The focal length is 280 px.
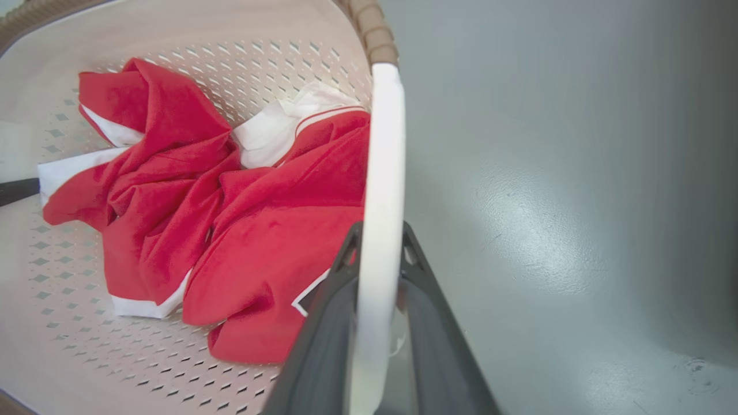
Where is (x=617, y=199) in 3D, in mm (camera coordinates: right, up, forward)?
(267, 7, 292)

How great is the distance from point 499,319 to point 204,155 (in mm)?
359

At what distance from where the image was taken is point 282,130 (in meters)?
0.229

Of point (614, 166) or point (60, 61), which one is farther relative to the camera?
point (614, 166)

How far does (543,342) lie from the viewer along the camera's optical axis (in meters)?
0.326

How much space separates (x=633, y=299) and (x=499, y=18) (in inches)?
13.44

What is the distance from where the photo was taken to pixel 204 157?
216mm

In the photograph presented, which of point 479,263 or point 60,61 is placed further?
point 479,263

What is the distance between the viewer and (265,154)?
23.6 centimetres

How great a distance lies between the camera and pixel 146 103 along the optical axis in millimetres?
192

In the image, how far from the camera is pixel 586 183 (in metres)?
0.301

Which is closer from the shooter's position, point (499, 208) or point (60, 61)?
point (60, 61)

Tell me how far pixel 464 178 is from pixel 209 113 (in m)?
0.271

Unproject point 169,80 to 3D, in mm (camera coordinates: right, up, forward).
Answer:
(-136, 86, 188)

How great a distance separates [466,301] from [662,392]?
20.1cm

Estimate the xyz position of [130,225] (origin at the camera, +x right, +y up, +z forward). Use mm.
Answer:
(-172, -14, 199)

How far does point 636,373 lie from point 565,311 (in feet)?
0.271

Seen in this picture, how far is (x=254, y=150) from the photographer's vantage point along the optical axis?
9.34 inches

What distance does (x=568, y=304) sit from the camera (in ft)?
1.026

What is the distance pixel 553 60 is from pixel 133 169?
0.417m

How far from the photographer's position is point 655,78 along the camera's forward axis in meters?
0.280
